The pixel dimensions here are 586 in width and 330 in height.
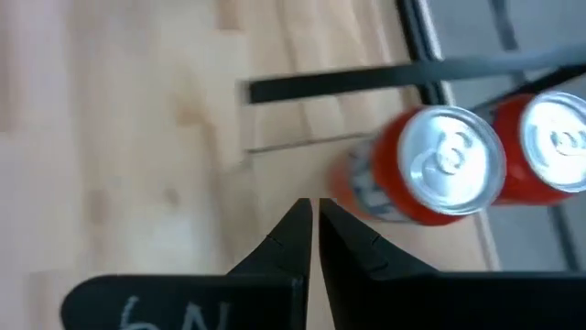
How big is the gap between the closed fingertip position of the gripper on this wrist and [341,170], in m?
0.12

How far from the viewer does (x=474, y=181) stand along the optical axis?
14.5 cm

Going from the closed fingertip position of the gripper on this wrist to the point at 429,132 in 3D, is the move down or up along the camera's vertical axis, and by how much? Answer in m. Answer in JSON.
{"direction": "up", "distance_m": 0.033}

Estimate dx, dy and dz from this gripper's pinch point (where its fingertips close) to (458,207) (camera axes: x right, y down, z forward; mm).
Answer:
(70, 3, 33)

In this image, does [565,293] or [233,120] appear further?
[233,120]

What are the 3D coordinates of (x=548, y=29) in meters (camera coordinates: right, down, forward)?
(1.292, -0.664, 1.476)

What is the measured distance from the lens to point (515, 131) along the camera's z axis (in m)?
0.15

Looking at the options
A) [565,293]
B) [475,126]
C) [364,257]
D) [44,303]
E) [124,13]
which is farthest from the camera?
[124,13]

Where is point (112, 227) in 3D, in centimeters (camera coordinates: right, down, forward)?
(-16.3, 5.9, 27.0)

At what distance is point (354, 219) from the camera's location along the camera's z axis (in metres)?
0.09

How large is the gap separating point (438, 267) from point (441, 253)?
0.01 metres

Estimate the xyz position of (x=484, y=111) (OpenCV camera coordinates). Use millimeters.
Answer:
(112, -30, 171)

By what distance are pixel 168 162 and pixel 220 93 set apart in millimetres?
87

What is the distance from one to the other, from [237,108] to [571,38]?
1.98 m

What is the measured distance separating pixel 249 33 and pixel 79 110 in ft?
0.61

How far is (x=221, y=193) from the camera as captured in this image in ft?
0.95

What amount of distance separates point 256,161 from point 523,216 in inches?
56.86

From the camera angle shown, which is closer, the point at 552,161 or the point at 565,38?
the point at 552,161

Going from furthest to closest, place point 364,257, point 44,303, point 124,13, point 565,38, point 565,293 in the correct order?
point 565,38 > point 124,13 > point 44,303 > point 364,257 > point 565,293

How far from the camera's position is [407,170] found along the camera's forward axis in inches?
5.56

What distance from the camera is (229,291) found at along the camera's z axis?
3.6 cm

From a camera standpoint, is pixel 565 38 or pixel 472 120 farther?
pixel 565 38

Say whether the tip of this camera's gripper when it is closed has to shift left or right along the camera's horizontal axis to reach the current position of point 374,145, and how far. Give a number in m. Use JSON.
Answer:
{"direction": "right", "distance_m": 0.035}

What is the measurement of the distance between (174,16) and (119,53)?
6.8 cm

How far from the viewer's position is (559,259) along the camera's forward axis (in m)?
1.25

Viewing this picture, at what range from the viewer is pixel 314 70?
0.33 metres

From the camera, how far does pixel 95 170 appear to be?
0.907ft
